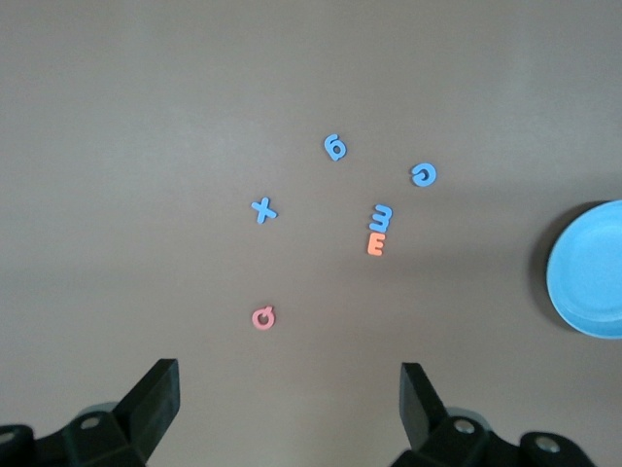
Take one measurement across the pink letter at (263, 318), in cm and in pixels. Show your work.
Actual size: about 3.6 cm
Opposite edges: (253, 323), (274, 314)
Size in pixels = sqrt((274 - 253)^2 + (323 - 314)^2) = 23 px
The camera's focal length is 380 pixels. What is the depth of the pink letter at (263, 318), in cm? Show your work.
Depth = focal length * actual size / size in pixels = 380 * 3.6 / 23 = 59.5 cm
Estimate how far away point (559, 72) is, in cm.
49.7
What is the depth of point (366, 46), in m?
0.500
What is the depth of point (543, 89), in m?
0.502
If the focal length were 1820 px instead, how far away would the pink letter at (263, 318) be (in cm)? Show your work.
Depth = focal length * actual size / size in pixels = 1820 * 3.6 / 23 = 284.9 cm
